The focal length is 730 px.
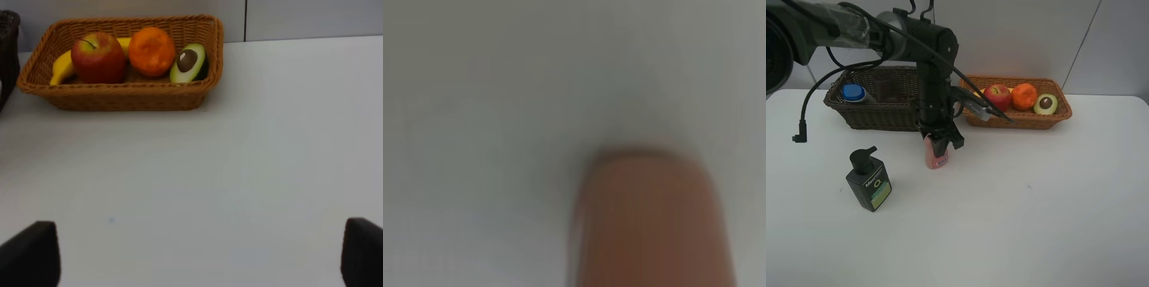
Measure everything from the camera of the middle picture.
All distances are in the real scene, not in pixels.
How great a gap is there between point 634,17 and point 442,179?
4.9 cm

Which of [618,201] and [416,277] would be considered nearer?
[618,201]

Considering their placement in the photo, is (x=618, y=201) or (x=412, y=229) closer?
(x=618, y=201)

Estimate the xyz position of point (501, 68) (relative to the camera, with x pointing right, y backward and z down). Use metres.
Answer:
(-0.013, -0.137, -0.014)

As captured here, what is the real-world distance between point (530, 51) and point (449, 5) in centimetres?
1.6

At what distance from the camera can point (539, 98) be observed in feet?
0.455

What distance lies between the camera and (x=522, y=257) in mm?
152

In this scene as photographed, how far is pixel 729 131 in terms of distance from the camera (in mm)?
140

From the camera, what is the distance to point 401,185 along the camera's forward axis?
0.147 m

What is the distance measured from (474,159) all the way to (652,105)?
0.036 m

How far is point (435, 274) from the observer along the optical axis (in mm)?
154

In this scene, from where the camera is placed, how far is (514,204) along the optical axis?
5.81 inches

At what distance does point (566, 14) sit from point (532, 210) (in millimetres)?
40

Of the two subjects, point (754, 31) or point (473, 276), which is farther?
point (473, 276)

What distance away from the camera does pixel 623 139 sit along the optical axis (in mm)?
141

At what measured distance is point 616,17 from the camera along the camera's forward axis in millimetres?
133

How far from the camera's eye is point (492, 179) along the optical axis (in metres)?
0.146

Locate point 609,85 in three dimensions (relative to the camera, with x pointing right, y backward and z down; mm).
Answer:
(7, -137, -11)

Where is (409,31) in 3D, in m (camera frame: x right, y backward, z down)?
(-0.030, -0.135, -0.020)
